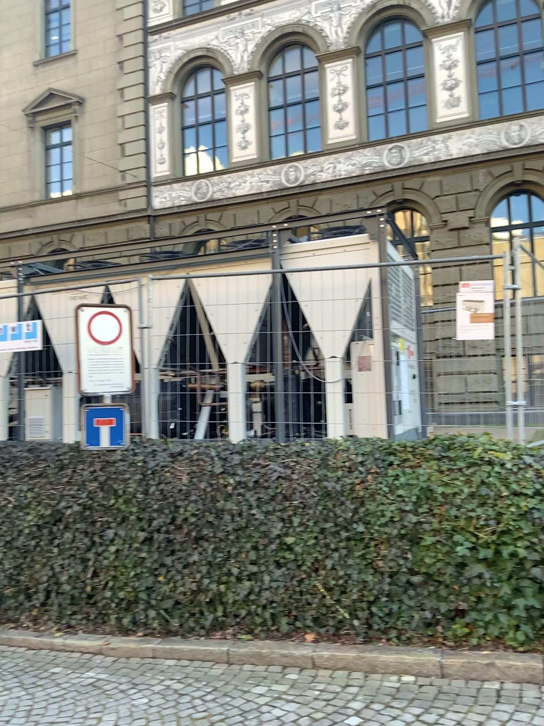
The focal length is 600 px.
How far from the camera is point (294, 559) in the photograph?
435 centimetres

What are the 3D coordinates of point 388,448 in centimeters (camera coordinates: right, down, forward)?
(87, 69, 445)

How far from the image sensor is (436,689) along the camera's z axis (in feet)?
11.5

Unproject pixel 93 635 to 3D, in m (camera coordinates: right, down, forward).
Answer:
(-1.40, 2.20, 4.74)

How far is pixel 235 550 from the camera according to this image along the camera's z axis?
454cm

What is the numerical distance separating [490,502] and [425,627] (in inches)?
36.9

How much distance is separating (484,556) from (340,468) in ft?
3.71

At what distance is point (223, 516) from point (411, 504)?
4.70 ft

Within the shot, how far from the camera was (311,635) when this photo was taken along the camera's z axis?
427 cm

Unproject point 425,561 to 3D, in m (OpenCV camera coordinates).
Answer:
(1.02, 1.37, 3.99)

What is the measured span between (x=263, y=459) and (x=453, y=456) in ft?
4.70

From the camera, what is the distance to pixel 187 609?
15.3 feet

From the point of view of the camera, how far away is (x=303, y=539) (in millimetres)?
4352

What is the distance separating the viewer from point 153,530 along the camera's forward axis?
4.84 m

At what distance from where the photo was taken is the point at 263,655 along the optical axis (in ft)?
13.5

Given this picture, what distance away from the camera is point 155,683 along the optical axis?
152 inches
